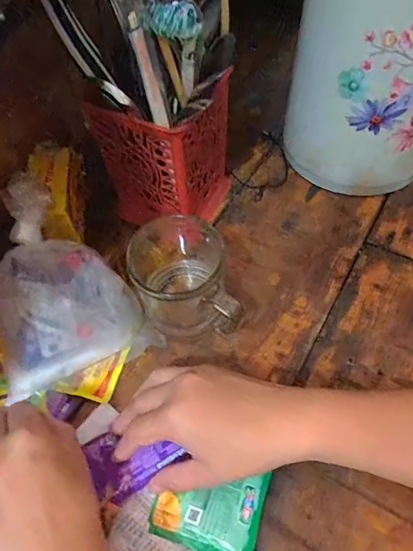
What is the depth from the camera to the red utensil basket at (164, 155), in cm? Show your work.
Edge pixels: (211, 86), (211, 221)
Real span parallel to the image plane ~ 12.9 cm
Apparent span = 221 - 86 = 135 px
Focal length ~ 430 px
Distance from the camera = focal length * real span / apparent span = 430 * 12.9 / 135 = 41.1 cm
